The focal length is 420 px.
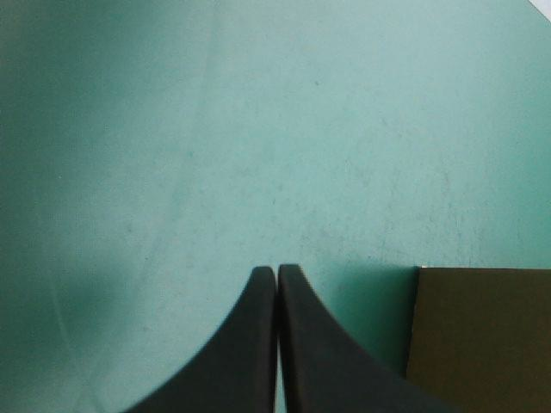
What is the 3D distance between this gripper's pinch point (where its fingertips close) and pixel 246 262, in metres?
0.140

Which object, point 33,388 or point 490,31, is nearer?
point 33,388

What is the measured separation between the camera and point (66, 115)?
0.220 meters

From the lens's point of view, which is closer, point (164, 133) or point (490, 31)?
point (164, 133)

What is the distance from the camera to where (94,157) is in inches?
8.78

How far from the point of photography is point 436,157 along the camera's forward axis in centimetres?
37.1

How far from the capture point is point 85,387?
0.203 metres

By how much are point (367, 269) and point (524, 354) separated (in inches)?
4.11

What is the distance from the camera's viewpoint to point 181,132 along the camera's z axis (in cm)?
25.1

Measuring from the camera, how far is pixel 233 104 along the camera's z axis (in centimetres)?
27.3

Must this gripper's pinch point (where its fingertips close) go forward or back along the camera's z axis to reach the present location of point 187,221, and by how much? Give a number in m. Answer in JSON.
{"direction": "forward", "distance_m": 0.123}

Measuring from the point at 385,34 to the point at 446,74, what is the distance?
79 mm

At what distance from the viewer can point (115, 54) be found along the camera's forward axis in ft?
0.783

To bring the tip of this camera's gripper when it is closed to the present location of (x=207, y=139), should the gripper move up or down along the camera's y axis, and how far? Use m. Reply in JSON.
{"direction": "up", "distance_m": 0.059}

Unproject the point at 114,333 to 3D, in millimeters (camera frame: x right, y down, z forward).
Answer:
(-78, 74, 213)

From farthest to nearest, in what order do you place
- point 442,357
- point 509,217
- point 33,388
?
point 509,217
point 442,357
point 33,388

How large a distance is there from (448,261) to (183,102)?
0.249 meters

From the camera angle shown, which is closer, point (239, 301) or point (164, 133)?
point (239, 301)

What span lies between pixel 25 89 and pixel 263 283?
176 mm

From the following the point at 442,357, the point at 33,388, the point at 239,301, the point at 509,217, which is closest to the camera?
the point at 239,301

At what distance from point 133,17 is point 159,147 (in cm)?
7.7

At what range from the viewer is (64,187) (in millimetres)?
213

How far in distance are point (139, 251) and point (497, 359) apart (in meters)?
0.215

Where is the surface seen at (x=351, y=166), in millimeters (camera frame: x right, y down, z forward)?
(59, -14, 318)

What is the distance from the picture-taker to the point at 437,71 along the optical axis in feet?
1.294

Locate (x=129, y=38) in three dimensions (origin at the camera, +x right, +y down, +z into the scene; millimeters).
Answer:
(-81, -84, 245)

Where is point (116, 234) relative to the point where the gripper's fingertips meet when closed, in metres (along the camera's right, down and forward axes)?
(-0.082, -0.006, 0.102)
